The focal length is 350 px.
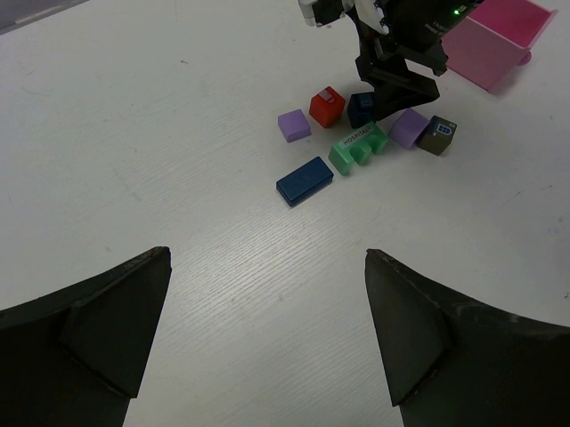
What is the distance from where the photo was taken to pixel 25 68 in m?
0.452

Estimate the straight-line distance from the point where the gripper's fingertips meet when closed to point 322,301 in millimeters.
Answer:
226

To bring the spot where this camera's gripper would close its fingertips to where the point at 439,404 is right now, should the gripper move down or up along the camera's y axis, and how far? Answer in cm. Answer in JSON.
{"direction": "down", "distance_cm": 2.7}

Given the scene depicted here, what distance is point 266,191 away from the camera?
0.398 m

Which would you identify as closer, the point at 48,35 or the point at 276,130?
the point at 276,130

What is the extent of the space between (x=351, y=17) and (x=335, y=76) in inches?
5.97

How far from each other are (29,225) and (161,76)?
0.780 feet

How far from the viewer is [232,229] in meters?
0.382

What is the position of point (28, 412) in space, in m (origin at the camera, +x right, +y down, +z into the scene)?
(-0.051, 0.040, 0.070)

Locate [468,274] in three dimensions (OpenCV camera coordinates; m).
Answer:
(0.204, 0.062, 0.371)

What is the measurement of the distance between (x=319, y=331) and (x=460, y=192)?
229 millimetres

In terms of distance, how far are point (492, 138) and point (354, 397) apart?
13.60 inches

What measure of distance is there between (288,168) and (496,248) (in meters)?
0.248

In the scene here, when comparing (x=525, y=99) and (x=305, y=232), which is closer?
(x=305, y=232)

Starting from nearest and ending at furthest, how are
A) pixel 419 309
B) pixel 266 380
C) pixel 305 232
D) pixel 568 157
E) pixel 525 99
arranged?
pixel 419 309
pixel 266 380
pixel 305 232
pixel 568 157
pixel 525 99

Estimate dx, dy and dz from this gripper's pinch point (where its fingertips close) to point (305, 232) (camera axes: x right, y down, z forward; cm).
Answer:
(3.6, 0.0, 23.4)

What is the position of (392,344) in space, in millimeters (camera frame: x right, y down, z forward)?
(37, 42, 113)

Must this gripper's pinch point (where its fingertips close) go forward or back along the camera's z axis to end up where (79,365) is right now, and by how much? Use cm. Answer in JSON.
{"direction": "back", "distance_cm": 6.5}

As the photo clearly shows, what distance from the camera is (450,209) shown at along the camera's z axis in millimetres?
396

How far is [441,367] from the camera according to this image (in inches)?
3.10

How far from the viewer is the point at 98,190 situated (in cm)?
39.4

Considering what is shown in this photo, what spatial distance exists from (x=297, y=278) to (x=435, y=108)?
0.923 ft

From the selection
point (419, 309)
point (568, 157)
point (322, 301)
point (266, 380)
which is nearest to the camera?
point (419, 309)

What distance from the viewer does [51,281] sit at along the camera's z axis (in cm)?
35.8

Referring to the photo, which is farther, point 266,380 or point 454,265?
point 454,265

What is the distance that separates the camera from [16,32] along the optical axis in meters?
0.472

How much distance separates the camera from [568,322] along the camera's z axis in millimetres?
356
